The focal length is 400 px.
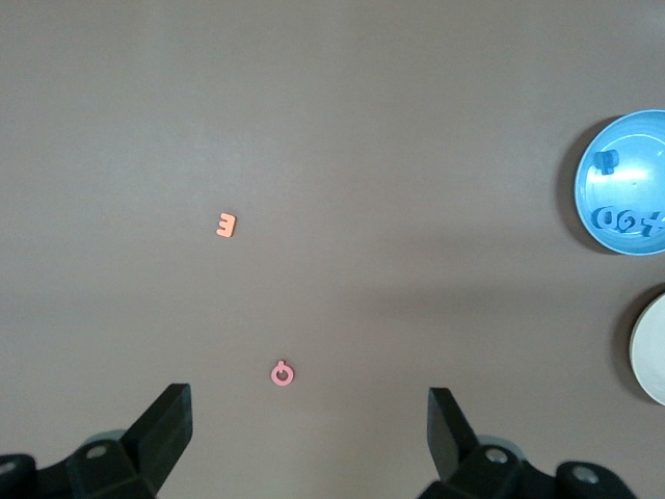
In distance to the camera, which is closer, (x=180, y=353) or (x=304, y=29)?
(x=304, y=29)

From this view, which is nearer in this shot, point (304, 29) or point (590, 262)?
point (304, 29)

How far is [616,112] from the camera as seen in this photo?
0.56m

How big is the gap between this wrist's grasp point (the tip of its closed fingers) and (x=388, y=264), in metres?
0.44

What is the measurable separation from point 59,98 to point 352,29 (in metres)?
0.42

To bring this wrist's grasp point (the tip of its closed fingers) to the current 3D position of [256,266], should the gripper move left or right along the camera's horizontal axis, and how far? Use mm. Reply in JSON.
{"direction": "left", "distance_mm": 106}

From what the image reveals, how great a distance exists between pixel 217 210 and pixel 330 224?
16.4 cm

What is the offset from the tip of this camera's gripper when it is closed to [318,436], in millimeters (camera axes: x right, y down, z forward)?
(-17, 222, 462)

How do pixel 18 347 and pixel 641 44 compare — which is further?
pixel 18 347

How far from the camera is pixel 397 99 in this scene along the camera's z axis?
22.02 inches

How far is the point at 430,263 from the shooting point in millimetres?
590

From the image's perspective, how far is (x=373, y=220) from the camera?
0.58 metres

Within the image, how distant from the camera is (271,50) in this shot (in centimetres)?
55.0

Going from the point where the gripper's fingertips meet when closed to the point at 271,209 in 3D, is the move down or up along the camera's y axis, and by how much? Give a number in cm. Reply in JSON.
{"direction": "up", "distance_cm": 12.6}

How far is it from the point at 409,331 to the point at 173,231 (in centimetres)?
37.8

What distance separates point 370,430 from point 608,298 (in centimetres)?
41.2

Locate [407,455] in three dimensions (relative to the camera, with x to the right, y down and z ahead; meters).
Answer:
(0.113, 0.318, 0.631)

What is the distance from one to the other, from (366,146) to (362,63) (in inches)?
4.37

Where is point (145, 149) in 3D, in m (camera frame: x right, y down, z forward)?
(-0.269, -0.148, 0.567)

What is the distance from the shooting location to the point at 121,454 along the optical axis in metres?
0.11

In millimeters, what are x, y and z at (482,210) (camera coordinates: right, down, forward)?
(212, -63, 580)

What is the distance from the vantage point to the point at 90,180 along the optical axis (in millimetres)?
573

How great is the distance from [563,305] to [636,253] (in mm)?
120

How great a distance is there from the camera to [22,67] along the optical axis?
0.55 m

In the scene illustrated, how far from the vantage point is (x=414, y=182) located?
57.5 cm
